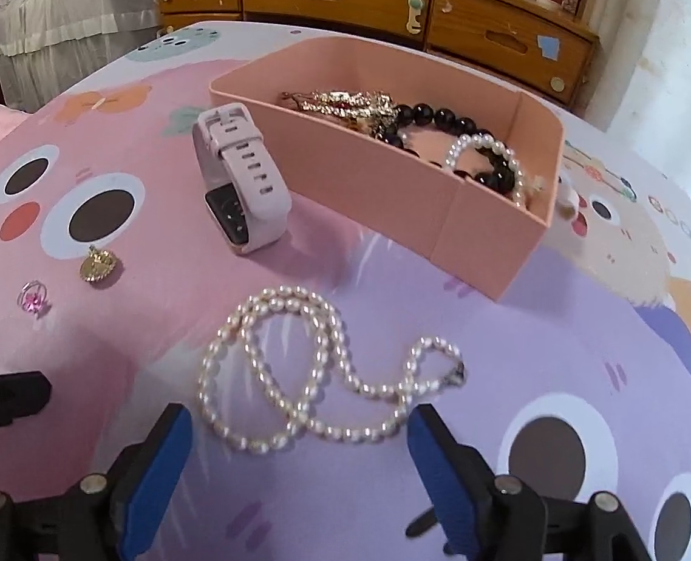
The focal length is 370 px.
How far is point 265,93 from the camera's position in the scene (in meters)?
0.209

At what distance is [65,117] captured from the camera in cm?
24.1

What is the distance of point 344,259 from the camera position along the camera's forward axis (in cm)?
16.3

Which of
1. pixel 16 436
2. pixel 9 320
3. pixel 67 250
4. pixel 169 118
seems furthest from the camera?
pixel 169 118

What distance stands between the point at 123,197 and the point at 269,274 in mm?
105

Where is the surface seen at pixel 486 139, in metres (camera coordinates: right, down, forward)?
(0.084, -0.082, 0.196)

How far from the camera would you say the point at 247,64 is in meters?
0.185

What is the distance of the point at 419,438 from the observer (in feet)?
0.314

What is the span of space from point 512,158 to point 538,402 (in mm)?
134

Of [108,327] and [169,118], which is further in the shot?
[169,118]

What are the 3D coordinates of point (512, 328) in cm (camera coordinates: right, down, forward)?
(7.4, 1.9, 15.1)

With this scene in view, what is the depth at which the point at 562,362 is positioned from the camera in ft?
0.471

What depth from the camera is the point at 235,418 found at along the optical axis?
0.387 ft

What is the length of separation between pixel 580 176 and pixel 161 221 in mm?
286

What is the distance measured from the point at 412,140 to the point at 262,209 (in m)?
0.140

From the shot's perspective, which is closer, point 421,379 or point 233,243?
point 421,379

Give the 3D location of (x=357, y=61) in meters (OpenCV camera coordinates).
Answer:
(0.013, -0.161, 0.239)

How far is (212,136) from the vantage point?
0.125m

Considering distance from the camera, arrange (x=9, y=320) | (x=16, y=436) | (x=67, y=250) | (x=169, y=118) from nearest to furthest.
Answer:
(x=16, y=436) < (x=9, y=320) < (x=67, y=250) < (x=169, y=118)

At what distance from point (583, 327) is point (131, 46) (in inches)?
54.78

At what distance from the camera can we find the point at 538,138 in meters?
0.197

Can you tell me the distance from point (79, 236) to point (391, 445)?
7.18 inches

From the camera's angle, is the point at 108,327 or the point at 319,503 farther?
the point at 108,327
